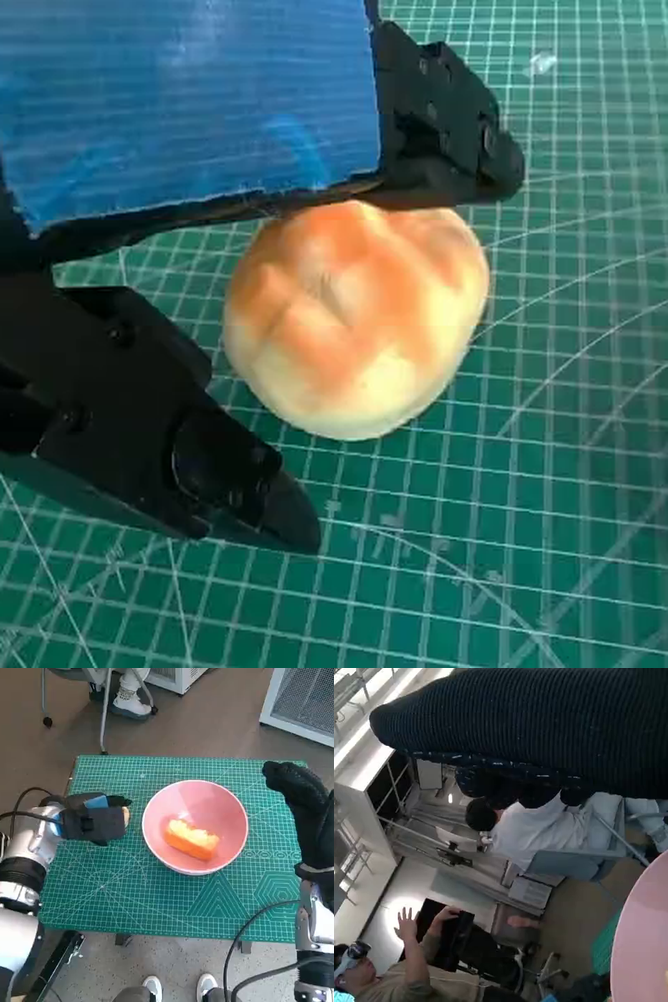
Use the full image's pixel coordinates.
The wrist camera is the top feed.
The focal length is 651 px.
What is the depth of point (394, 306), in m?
0.16
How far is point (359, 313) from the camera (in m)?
0.16
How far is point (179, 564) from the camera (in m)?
0.17
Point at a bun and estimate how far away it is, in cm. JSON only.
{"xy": [354, 313], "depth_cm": 16.0}
